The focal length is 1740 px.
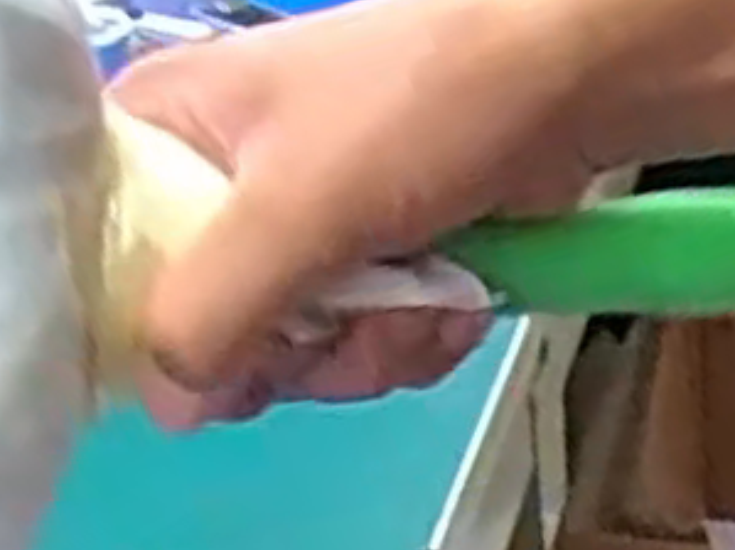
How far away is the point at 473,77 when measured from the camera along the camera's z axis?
1.092ft

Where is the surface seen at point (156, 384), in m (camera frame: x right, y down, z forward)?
(-0.039, 0.020, 0.336)

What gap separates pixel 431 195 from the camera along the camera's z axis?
0.334m

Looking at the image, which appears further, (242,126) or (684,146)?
(684,146)

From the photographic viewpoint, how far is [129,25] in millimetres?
728

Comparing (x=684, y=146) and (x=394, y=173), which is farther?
(x=684, y=146)

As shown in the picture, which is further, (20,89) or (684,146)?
(684,146)

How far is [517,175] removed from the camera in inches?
13.53

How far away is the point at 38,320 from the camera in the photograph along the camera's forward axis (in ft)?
1.040

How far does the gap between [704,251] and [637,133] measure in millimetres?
56

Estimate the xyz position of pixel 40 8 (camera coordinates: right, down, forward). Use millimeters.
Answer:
(-57, -47, 309)

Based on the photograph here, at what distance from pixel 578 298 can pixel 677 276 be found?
2.9 cm

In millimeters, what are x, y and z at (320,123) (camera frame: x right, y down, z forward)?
(-9, -29, 331)

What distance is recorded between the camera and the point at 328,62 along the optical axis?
33.8 cm

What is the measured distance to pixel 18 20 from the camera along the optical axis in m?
0.306

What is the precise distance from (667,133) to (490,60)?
51 mm

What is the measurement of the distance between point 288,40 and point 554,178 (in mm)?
61

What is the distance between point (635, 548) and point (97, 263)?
67.8 centimetres

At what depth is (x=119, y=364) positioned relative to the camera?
0.333 meters

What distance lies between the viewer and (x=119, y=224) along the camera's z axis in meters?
0.326

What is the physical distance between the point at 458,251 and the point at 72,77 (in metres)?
0.089
